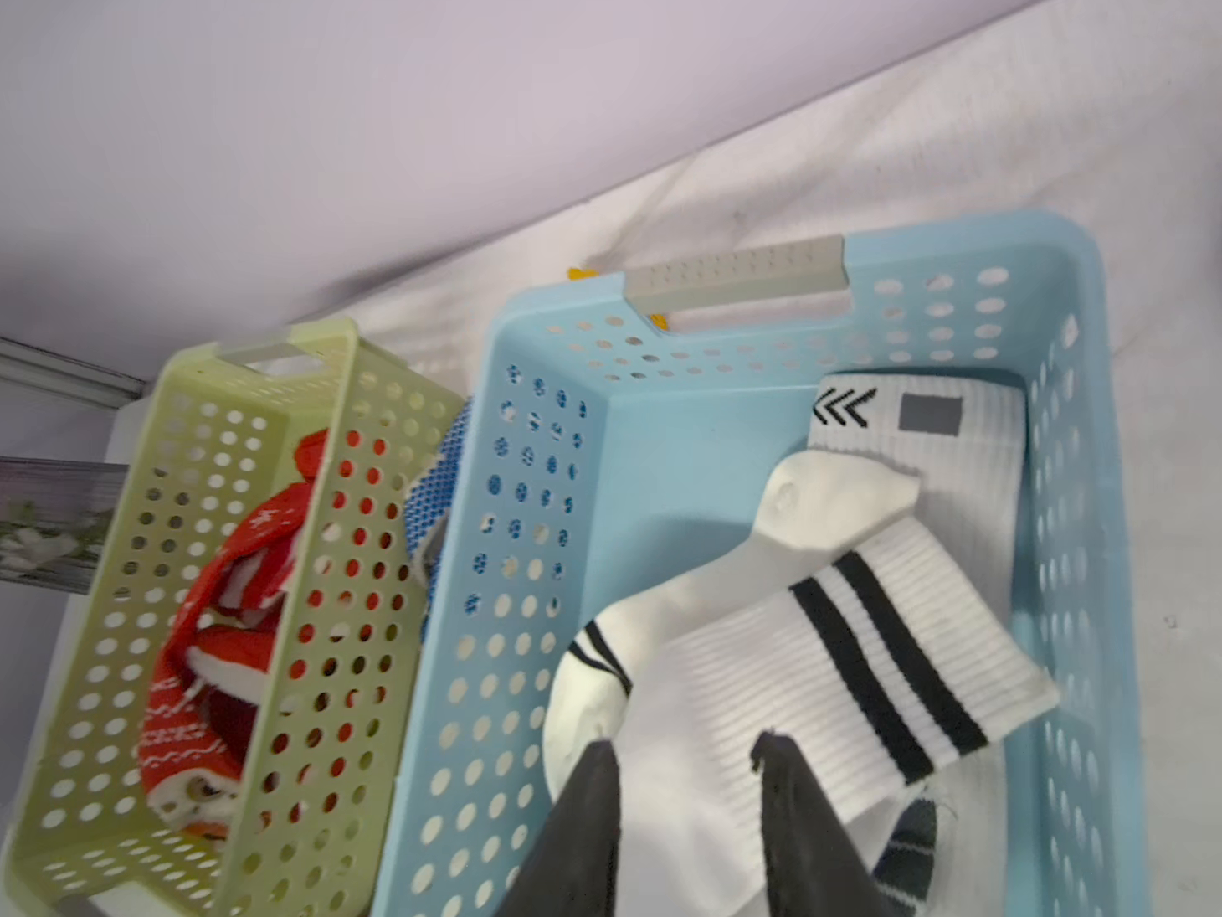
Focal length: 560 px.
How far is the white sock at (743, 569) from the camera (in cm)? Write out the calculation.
Physical span ~ 17.1 cm
Edge pixels: (543, 730), (877, 462)
Span in the image = sqrt((877 - 543)**2 + (730 - 462)**2) = 428 px
Depth = focal length * physical span / span in the image = 560 * 17.1 / 428 = 22.4 cm
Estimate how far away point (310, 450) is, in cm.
39.2
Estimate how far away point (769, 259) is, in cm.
18.6
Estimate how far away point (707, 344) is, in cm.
23.2
